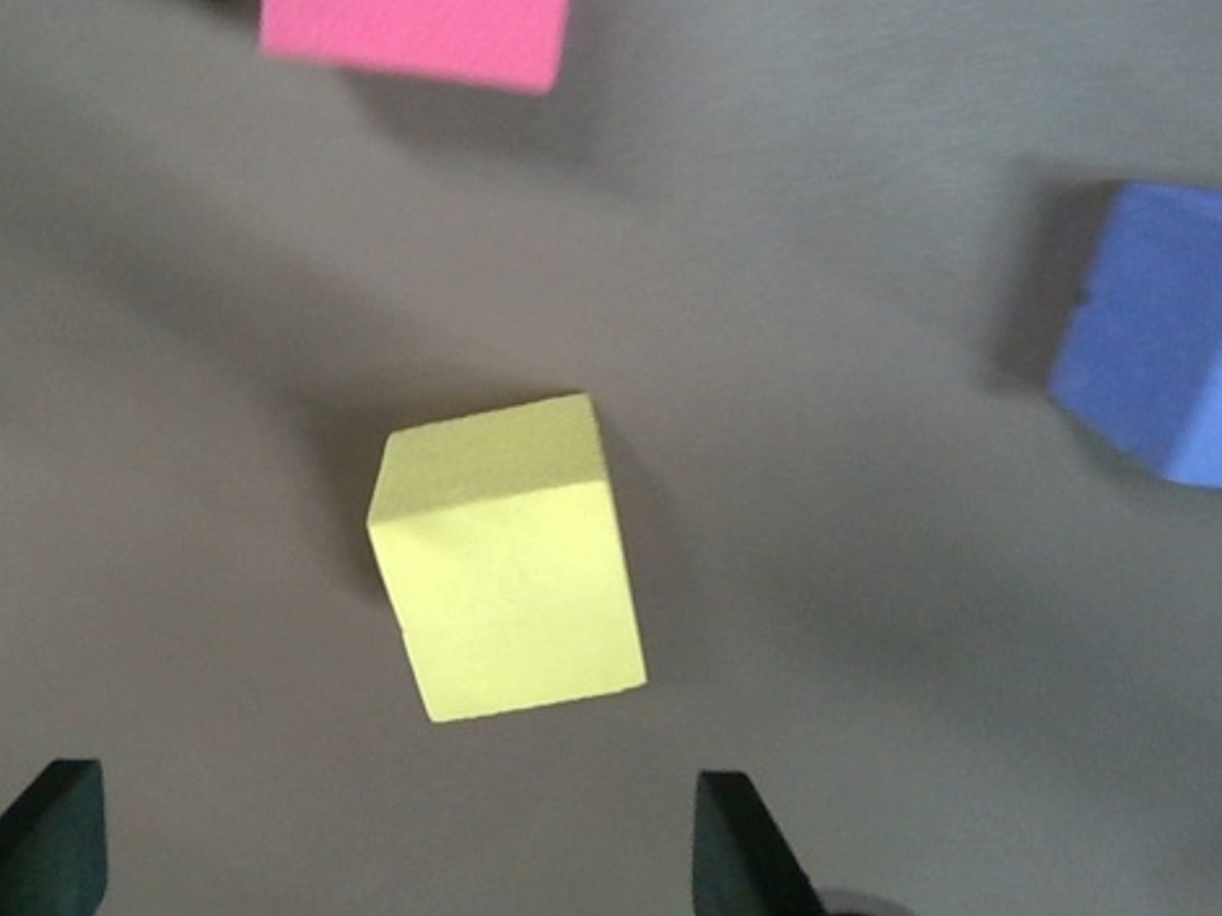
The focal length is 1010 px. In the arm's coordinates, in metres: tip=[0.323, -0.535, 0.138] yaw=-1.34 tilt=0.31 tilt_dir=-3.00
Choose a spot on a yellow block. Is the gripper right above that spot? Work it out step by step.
Yellow block: pixel (494, 520)
Spot straight below the gripper: (430, 554)
Offset right in the picture ~ 0.015 m
Offset up in the picture ~ 0.009 m
Picture right, in the arm's axes = (cos(yaw), sin(yaw)) = (cos(-1.34), sin(-1.34)) = (0.229, -0.973)
Picture up, in the arm's axes = (-sin(yaw), cos(yaw)) = (0.973, 0.229)
Move = offset right * picture right + offset up * picture up = 0.015 * (0.229, -0.973) + 0.009 * (0.973, 0.229) = (0.012, -0.013) m
New position = tip + move = (0.323, -0.535) + (0.012, -0.013) = (0.335, -0.548) m
Length of the move = sqrt(0.012**2 + (-0.013)**2) = 0.018 m
Lined up (within 0.02 m)? 0.018 < 0.02, so yes
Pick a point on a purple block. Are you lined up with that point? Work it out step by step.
Purple block: pixel (1174, 351)
Spot straight below the gripper: (430, 554)
Offset right in the picture ~ 0.179 m
Offset up in the picture ~ 0.045 m
Picture right, in the arm's axes = (cos(yaw), sin(yaw)) = (cos(-1.34), sin(-1.34)) = (0.229, -0.973)
Picture up, in the arm's axes = (-sin(yaw), cos(yaw)) = (0.973, 0.229)
Move = offset right * picture right + offset up * picture up = 0.179 * (0.229, -0.973) + 0.045 * (0.973, 0.229) = (0.085, -0.164) m
New position = tip + move = (0.323, -0.535) + (0.085, -0.164) = (0.408, -0.699) m
Length of the move = sqrt(0.085**2 + (-0.164)**2) = 0.185 m
Lined up (within 0.02 m)? 0.185 >= 0.02, so no
